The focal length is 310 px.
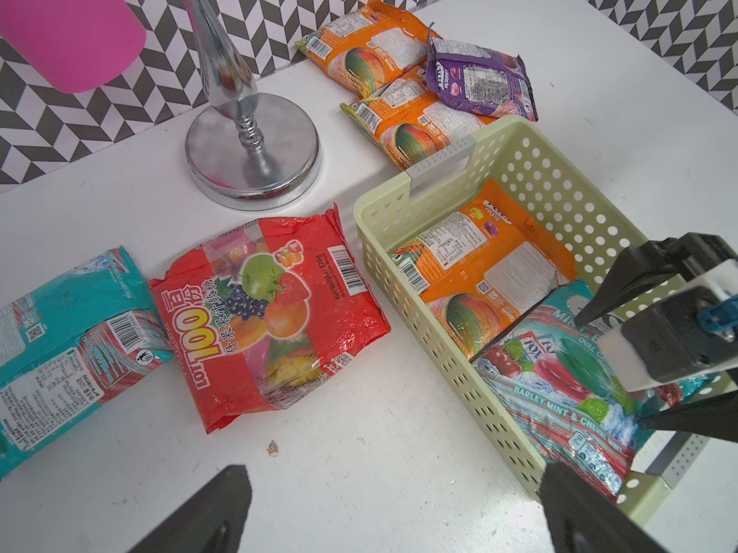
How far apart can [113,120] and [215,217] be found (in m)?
0.164

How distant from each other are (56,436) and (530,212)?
18.59 inches

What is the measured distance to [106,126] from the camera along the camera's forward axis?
0.375 m

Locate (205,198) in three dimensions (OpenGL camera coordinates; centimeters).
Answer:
(-18.5, 8.2, -36.3)

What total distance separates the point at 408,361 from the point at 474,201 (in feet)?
0.640

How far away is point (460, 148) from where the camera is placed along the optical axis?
11.56 inches

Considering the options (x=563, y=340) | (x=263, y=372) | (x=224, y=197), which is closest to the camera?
(x=263, y=372)

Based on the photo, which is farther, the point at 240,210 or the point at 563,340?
the point at 240,210

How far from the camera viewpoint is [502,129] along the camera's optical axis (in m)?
0.312

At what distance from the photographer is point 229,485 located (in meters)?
0.080

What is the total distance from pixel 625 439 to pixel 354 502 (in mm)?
222

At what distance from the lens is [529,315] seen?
293mm

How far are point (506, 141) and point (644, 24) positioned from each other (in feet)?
1.642

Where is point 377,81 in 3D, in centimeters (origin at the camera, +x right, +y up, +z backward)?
(1.3, 23.4, -41.3)

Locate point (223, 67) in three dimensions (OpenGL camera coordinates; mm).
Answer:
(-121, 162, -272)

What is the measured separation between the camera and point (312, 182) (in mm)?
369

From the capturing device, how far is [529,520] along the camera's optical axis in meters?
0.251

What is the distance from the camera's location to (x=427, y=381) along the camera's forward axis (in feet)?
0.958

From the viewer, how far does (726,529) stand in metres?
0.255

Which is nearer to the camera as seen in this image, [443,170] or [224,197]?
[443,170]

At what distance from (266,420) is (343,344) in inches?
3.96

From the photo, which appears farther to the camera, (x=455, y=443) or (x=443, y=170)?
(x=443, y=170)

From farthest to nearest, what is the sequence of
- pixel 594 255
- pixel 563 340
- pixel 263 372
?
pixel 594 255
pixel 563 340
pixel 263 372
